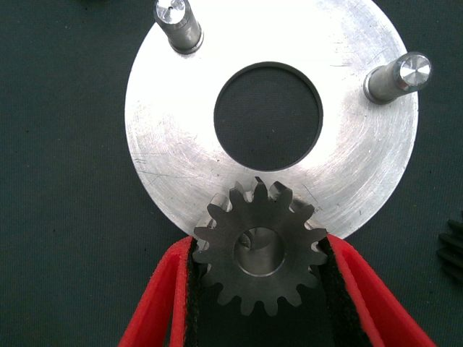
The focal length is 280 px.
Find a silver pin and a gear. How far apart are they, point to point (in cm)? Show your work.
Silver pin: pixel (404, 76), depth: about 10.3 cm
Gear: pixel (257, 249), depth: about 9.5 cm
Gap in the image plane: about 8.3 cm
Depth gap = 10.3 - 9.5 = 0.8 cm
Total distance = sqrt(gap in the image plane^2 + depth gap^2) = sqrt(8.3^2 + 0.8^2) = 8.3 cm
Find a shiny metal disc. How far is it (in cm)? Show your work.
Location: (335, 40)
Edges: (126, 118), (417, 118)
Apparent span = 417 - 126 = 291 px
Actual span: about 13.8 cm
Distance from the camera = focal length * actual span / apparent span = 280 * 13.8 / 291 = 13.3 cm
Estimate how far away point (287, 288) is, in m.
0.086
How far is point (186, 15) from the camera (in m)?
0.106
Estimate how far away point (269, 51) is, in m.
0.129
